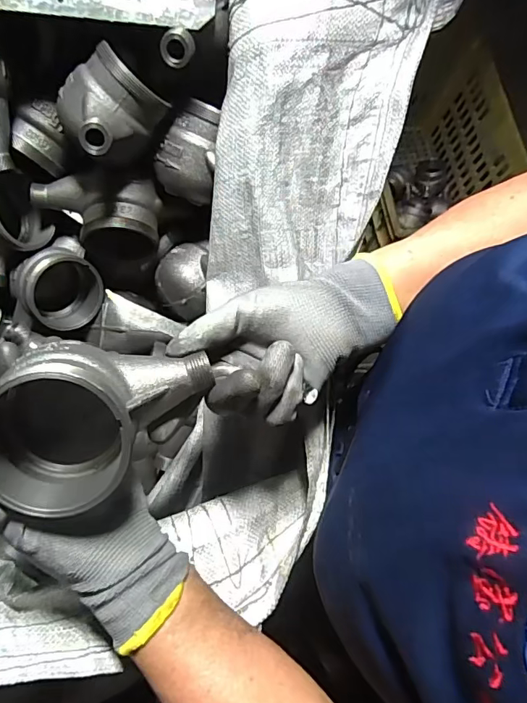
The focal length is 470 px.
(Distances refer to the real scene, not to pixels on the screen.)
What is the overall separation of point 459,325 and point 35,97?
16.70 inches

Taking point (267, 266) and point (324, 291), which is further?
point (267, 266)

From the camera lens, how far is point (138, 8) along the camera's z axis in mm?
369

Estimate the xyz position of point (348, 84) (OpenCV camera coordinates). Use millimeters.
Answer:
(64, -218, 393)

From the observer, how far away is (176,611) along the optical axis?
0.876ft

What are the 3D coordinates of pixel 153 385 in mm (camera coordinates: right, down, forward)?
(-66, 20, 265)

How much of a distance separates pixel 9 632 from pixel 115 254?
1.188ft

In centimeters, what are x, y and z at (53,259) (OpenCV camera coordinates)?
(-22.3, -9.6, 46.5)

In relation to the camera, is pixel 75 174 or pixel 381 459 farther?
pixel 75 174

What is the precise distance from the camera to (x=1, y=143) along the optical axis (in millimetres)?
407

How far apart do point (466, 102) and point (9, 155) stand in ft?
4.427

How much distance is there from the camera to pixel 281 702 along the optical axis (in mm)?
259

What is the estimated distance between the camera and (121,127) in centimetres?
39.5

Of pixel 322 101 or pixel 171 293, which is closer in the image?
pixel 322 101

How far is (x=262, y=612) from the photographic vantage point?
1.058ft

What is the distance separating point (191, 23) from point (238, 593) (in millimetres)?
443

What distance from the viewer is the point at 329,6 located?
0.368m

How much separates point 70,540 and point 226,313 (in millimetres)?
159

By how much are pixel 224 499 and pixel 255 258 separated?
0.199 metres

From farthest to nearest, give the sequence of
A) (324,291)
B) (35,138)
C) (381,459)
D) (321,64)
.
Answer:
(35,138)
(321,64)
(324,291)
(381,459)

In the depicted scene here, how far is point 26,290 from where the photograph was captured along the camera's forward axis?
462 millimetres

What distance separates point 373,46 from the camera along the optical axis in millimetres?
389

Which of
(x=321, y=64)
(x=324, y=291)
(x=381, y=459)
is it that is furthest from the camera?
(x=321, y=64)
